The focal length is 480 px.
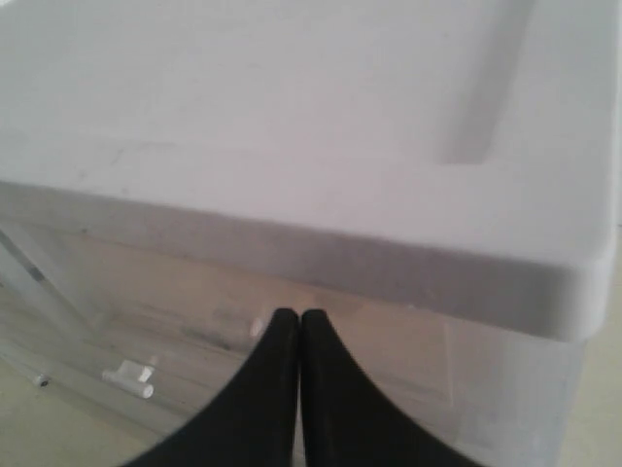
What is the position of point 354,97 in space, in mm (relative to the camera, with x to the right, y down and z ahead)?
(11, -29, 120)

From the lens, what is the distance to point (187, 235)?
106 millimetres

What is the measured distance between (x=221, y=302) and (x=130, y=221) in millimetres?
42

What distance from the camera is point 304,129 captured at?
0.379 ft

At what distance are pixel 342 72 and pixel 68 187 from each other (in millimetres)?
76

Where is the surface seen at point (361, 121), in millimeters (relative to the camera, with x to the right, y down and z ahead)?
(12, -22, 111)

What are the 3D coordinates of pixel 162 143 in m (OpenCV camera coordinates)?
(-0.036, -0.017, 0.119)

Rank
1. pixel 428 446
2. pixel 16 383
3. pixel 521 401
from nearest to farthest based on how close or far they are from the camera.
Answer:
pixel 428 446 → pixel 521 401 → pixel 16 383

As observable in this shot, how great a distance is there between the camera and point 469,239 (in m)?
0.073

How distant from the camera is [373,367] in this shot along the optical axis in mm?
140

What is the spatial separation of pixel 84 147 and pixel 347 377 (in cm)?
9.3

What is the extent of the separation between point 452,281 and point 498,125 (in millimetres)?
33

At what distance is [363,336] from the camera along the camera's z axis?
126 mm

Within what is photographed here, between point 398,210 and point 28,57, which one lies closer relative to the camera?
point 398,210

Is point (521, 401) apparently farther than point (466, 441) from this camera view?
No

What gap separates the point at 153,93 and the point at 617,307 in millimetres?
312

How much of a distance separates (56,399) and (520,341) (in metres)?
0.378

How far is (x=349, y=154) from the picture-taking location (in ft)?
0.342

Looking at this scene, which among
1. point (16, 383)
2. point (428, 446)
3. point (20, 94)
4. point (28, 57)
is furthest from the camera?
point (16, 383)

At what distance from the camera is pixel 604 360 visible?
291mm

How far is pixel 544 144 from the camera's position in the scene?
83 mm

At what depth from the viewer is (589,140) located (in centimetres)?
8.1
